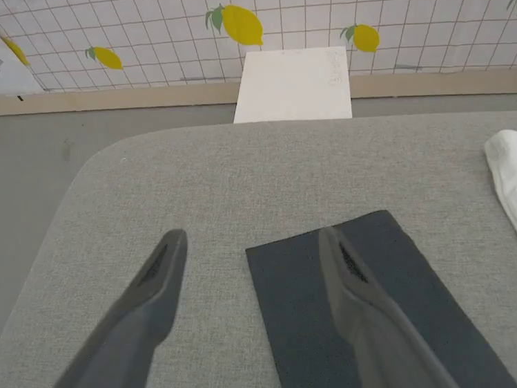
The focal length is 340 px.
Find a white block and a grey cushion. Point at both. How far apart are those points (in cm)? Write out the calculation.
White block: at (295, 79), depth ≈ 70.2 cm
Grey cushion: at (246, 183), depth ≈ 30.1 cm
Offset across the image ≈ 27.5 cm
Depth offset = 70.2 - 30.1 = 40.1 cm
Distance = √(offset across the image² + depth offset²) = √(27.5² + 40.1²) = 48.6 cm
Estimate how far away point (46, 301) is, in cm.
27.4
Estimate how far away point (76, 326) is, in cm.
25.6
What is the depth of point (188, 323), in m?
0.237
